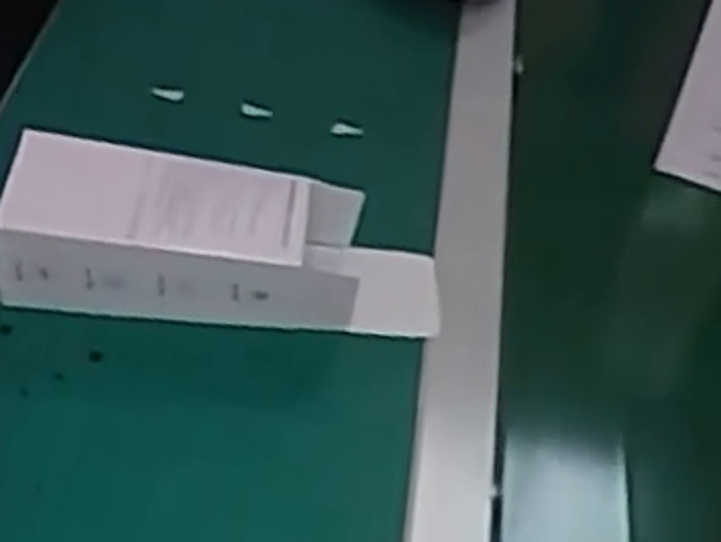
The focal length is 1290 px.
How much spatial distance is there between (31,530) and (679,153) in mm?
470

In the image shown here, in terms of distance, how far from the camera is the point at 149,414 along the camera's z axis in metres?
0.677

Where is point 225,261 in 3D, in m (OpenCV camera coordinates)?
(-0.071, -0.005, 0.675)

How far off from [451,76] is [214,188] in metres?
0.358

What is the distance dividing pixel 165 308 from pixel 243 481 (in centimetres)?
10.5

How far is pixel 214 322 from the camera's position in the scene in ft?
2.369

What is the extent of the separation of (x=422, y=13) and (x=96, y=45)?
40.3 cm

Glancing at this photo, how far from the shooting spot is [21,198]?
0.677 metres

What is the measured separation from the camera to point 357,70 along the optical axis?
41.99 inches

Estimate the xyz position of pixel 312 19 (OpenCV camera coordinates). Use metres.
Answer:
(-0.040, -0.209, 1.062)

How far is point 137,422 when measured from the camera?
67.3cm

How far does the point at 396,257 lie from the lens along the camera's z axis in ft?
2.559

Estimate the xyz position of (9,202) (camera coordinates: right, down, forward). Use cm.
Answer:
(-18.4, -3.6, 67.4)

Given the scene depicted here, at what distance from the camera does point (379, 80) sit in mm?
1055

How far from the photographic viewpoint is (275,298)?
0.703 meters

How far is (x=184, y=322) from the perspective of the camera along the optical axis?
723mm
